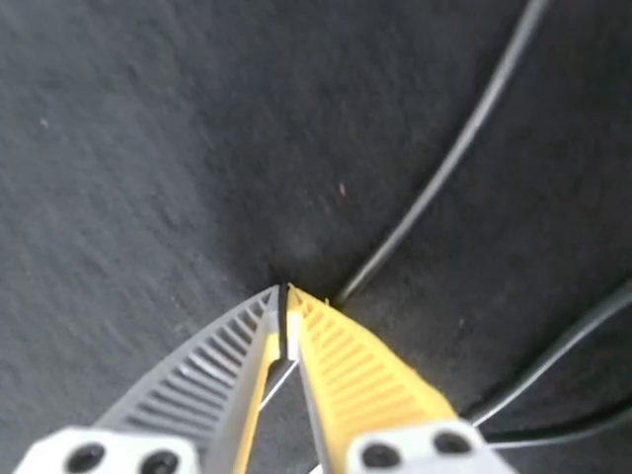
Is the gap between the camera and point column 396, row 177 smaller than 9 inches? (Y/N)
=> Y
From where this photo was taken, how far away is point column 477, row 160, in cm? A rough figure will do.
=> around 10 centimetres
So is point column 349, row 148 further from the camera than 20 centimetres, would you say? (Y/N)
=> N
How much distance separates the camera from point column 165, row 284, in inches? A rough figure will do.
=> around 4 inches
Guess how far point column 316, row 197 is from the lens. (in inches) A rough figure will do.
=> around 4 inches
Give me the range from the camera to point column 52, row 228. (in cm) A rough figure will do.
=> around 10 centimetres
